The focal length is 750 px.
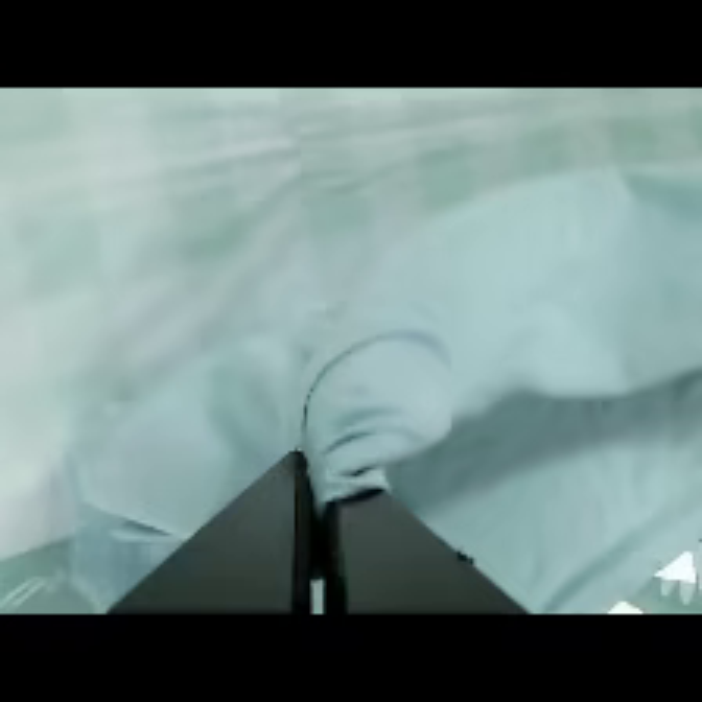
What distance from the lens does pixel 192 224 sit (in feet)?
1.32

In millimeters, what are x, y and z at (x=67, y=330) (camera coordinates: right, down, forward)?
(-129, -16, 373)

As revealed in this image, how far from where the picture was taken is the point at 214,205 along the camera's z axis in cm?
40.6

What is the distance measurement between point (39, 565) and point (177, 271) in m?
0.16

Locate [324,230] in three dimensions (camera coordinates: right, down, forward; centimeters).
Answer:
(-0.2, -7.6, 43.0)

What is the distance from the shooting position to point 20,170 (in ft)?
1.22

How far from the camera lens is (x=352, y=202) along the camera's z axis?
43.8cm

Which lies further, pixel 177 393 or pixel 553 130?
pixel 553 130

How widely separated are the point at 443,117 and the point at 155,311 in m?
0.22

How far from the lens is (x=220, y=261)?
0.41 metres

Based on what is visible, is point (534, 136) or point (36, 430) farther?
point (534, 136)

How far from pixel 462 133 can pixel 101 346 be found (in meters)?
0.26

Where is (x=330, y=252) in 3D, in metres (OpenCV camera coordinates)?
(0.002, -0.063, 0.430)

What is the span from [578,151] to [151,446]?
338mm

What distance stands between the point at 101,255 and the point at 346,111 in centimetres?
16.7

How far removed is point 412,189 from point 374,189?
2.5 cm

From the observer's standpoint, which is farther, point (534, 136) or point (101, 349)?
point (534, 136)

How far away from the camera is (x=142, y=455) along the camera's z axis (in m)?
0.38

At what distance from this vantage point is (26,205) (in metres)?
0.37

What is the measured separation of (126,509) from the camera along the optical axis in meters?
0.38

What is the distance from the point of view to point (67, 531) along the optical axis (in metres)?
0.37
